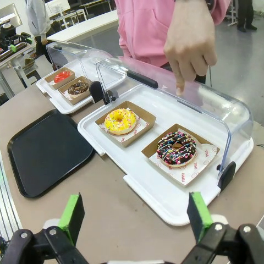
**Question:** For this image, is the camera closer to the surface at (x=6, y=219) or not, when compared with the donut at (x=176, y=149)?
[A] Yes [B] No
**Answer:** B

**Question:** The surface at (x=6, y=116) or the surface at (x=88, y=239): which one is farther away from the camera?
[A] the surface at (x=6, y=116) [B] the surface at (x=88, y=239)
**Answer:** A

**Question:** What's the z-distance of the surface at (x=50, y=176) from the camera?
[A] 25.9 centimetres [B] 73.4 centimetres [C] 36.7 centimetres [D] 51.9 centimetres
**Answer:** D

**Question:** depth of the surface at (x=70, y=248)
[A] 7.8 centimetres [B] 16.1 centimetres [C] 33.3 centimetres
**Answer:** A

**Question:** How far off is the surface at (x=31, y=65) from whoever took this picture?
[A] 57.2 centimetres [B] 274.1 centimetres [C] 125.2 centimetres [D] 26.1 centimetres
**Answer:** B

**Question:** What is the depth value of the surface at (x=56, y=248)?
[A] 7.8 centimetres [B] 3.8 centimetres [C] 15.8 centimetres [D] 32.2 centimetres
**Answer:** A

